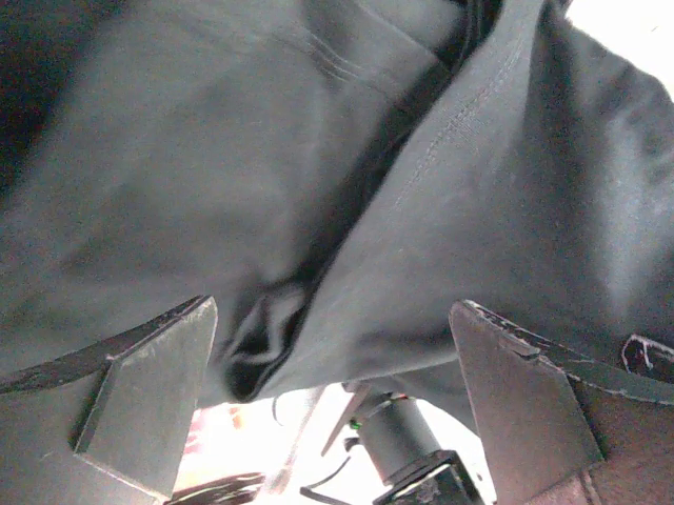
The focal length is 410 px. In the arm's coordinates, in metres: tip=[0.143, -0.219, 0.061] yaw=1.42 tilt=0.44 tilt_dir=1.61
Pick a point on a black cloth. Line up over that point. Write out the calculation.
Black cloth: pixel (221, 149)
Going straight down, the gripper lands at: (284, 221)
Error right in the picture ≈ -0.021 m
Error up in the picture ≈ 0.042 m
Picture right, in the arm's axes = (cos(yaw), sin(yaw)) = (cos(1.42), sin(1.42)) = (0.150, 0.989)
Picture up, in the arm's axes = (-sin(yaw), cos(yaw)) = (-0.989, 0.150)
Move = error right × picture right + error up × picture up = -0.021 × (0.150, 0.989) + 0.042 × (-0.989, 0.150) = (-0.045, -0.014) m
New position = tip + move = (0.143, -0.219) + (-0.045, -0.014) = (0.098, -0.233) m
Distance to move = √((-0.045)² + (-0.014)²) = 0.047 m
Lined up before moving (within 0.02 m)? 0.047 ≥ 0.02, so no
